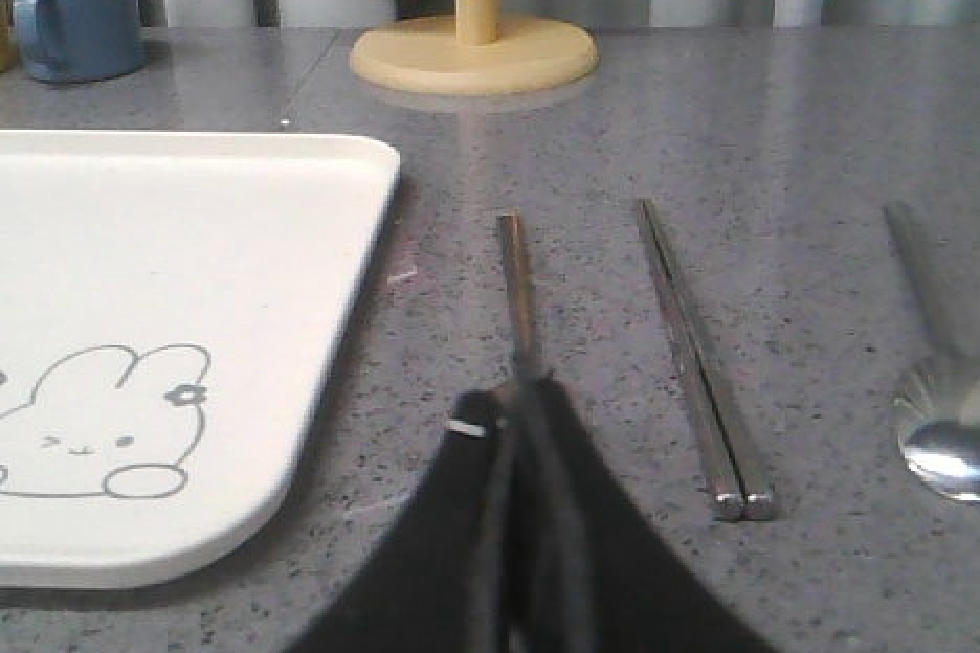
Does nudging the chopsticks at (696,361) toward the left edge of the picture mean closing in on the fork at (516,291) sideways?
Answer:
Yes.
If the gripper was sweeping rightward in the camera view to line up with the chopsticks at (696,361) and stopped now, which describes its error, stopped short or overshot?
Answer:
Stopped short.
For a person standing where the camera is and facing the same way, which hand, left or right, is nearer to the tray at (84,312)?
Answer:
Left.
